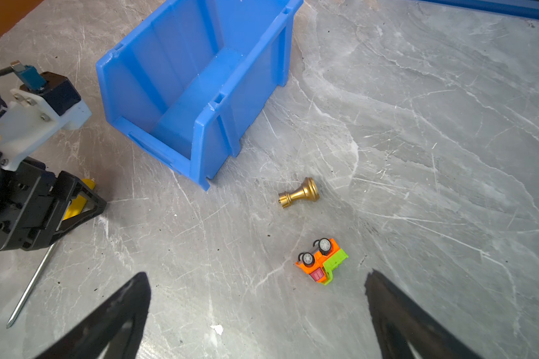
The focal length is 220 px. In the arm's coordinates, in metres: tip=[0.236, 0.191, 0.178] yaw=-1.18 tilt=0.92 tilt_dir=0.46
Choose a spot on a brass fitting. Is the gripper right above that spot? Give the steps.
Brass fitting: pixel (307, 192)
Spot straight below the gripper: (269, 275)
Error right in the picture ≈ 0.047 m
Error up in the picture ≈ 0.083 m
Picture right, in the arm's axes = (cos(yaw), sin(yaw)) = (cos(-1.18), sin(-1.18)) = (0.381, -0.925)
Picture up, in the arm's axes = (-sin(yaw), cos(yaw)) = (0.925, 0.381)
Move = error right × picture right + error up × picture up = 0.047 × (0.381, -0.925) + 0.083 × (0.925, 0.381) = (0.095, -0.012) m
Goal = tip + move = (0.236, 0.191) + (0.095, -0.012) = (0.331, 0.179) m
Distance to move = √(0.095² + (-0.012)²) = 0.096 m
Lined up (within 0.02 m)? 0.096 ≥ 0.02, so no
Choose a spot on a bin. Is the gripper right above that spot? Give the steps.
Bin: pixel (190, 77)
Spot straight below the gripper: (269, 275)
Error right in the picture ≈ -0.122 m
Error up in the picture ≈ 0.274 m
Picture right, in the arm's axes = (cos(yaw), sin(yaw)) = (cos(-1.18), sin(-1.18)) = (0.381, -0.925)
Picture up, in the arm's axes = (-sin(yaw), cos(yaw)) = (0.925, 0.381)
Move = error right × picture right + error up × picture up = -0.122 × (0.381, -0.925) + 0.274 × (0.925, 0.381) = (0.207, 0.217) m
Goal = tip + move = (0.236, 0.191) + (0.207, 0.217) = (0.443, 0.408) m
Distance to move = √(0.207² + 0.217²) = 0.300 m
Lined up (within 0.02 m)? 0.300 ≥ 0.02, so no
